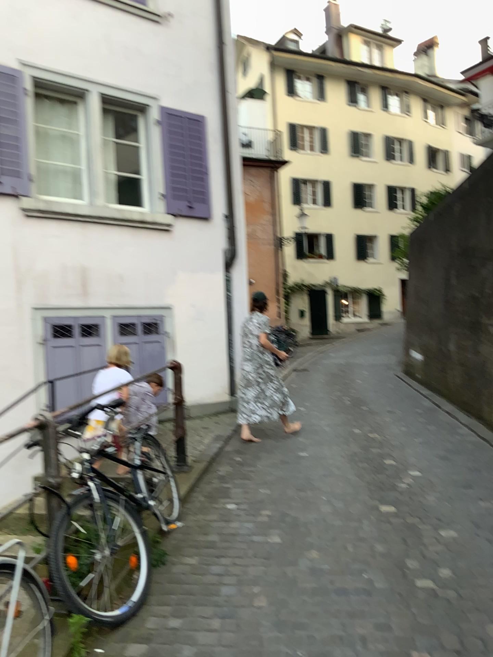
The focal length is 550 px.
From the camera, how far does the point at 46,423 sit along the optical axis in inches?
109

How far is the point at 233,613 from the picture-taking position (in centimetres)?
264

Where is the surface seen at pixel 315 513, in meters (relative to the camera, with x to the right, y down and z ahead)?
(0.48, 1.30, 3.80)

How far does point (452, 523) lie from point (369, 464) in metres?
1.23

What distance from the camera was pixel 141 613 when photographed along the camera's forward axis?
8.77 ft

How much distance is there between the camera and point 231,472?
472cm

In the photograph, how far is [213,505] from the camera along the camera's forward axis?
3982mm

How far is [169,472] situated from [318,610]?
1618 mm

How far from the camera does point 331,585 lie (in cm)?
286

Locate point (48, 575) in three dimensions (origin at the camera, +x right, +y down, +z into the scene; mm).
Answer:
(-869, 1086, 2383)

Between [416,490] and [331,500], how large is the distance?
2.25 feet

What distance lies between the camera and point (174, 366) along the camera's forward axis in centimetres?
480

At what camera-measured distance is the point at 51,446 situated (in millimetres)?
2729

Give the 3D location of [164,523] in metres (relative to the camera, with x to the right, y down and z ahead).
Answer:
(-0.55, 1.31, 3.62)

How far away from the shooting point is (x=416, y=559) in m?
3.12
